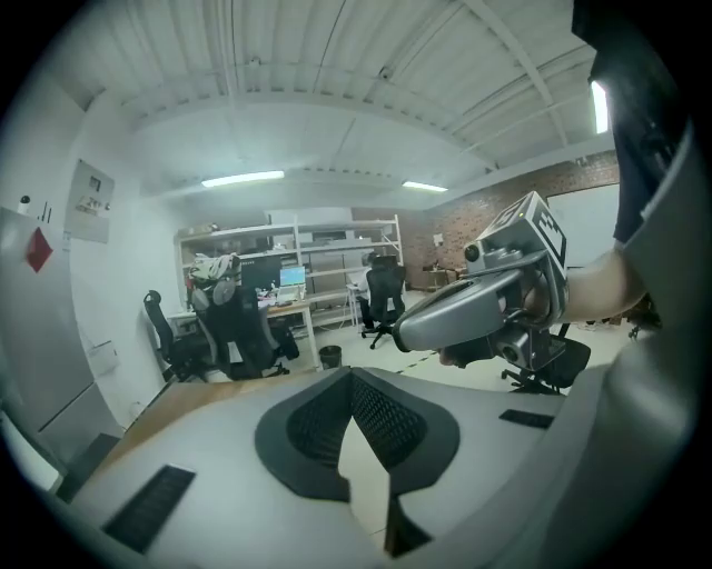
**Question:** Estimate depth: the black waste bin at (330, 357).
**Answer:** Its depth is about 157 centimetres.

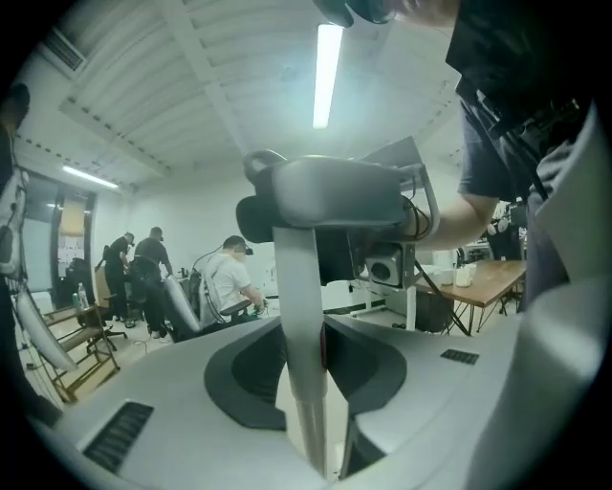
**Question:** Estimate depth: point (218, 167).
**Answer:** Its depth is about 225 centimetres.

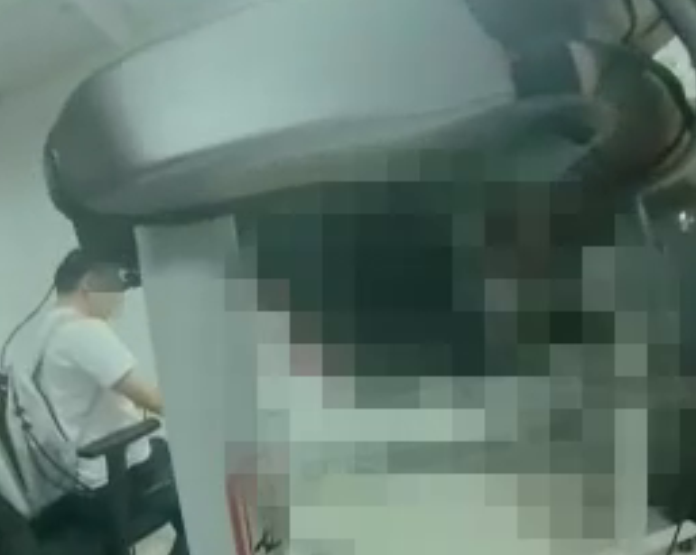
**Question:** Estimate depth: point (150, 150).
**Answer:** Its depth is about 7 centimetres.

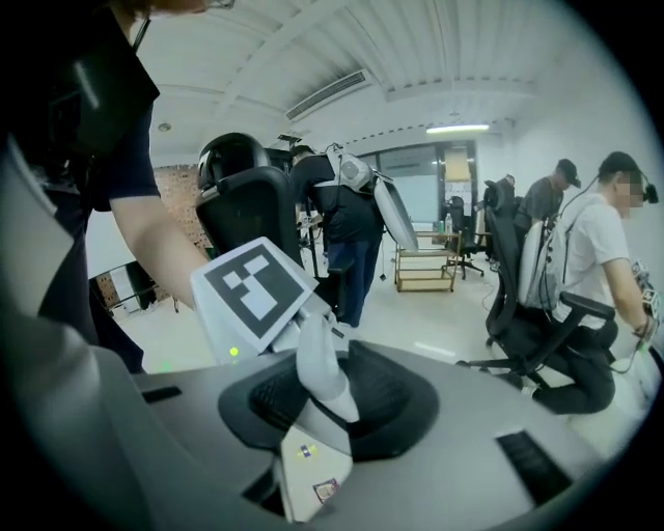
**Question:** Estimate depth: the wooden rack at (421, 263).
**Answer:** Its depth is about 225 centimetres.

